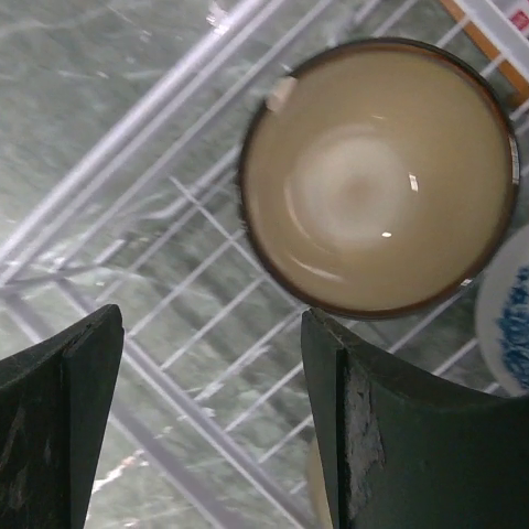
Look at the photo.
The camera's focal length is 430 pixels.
Q1. Is the brown tan-lined round bowl at (x=379, y=160) more than 6.2 inches wide, edge to edge? Write 1 for yes and 0 for no.
A1. 0

Q2. What's the depth to the brown tan-lined round bowl at (x=379, y=160)?
A2. The brown tan-lined round bowl at (x=379, y=160) sits about 7.6 inches away.

Q3. Report the depth value at the blue-and-white bowl at (x=524, y=303).
A3. Depth: 8.1 inches.

